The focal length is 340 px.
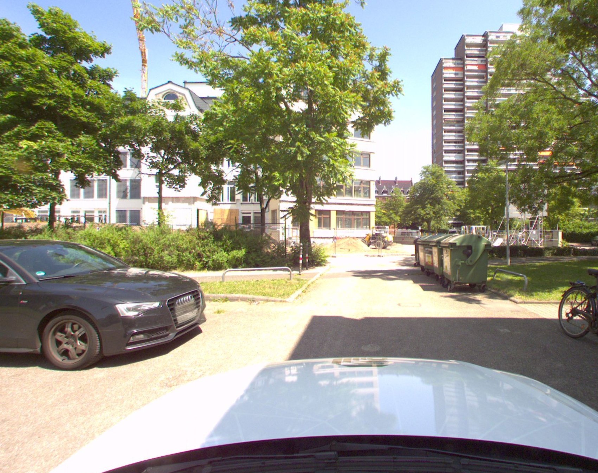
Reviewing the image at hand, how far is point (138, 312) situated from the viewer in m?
4.28

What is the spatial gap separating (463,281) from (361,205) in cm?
3812

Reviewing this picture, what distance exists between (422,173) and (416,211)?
6852mm

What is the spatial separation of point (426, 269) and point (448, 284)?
2305 mm

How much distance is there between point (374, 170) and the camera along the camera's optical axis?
4562cm

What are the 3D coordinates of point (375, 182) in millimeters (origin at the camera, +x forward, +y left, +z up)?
(46116, -10795, 7369)

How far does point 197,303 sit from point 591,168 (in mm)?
16753

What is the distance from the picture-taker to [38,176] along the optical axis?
529 inches

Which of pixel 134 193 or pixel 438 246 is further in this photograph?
pixel 134 193

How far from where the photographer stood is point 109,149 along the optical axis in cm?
1509

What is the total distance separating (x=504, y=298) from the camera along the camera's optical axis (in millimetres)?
7043

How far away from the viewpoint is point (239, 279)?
36.9 feet

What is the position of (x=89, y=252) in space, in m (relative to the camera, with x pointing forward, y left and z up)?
(5.76, 3.09, -0.23)

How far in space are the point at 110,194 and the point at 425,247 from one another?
166 feet

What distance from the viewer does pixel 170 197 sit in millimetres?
46756

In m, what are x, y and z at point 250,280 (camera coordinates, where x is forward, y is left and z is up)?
(10.58, 1.37, -1.30)

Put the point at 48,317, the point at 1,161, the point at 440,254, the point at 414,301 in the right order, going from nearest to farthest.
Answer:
the point at 48,317 → the point at 414,301 → the point at 440,254 → the point at 1,161

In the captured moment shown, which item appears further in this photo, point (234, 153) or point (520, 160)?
point (520, 160)

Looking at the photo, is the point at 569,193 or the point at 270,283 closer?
the point at 270,283

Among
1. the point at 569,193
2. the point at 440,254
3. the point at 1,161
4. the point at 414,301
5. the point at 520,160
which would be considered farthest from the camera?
the point at 520,160

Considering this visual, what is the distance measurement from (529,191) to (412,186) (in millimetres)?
41185

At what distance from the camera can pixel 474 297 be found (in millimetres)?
7310

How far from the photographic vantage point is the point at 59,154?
1377cm
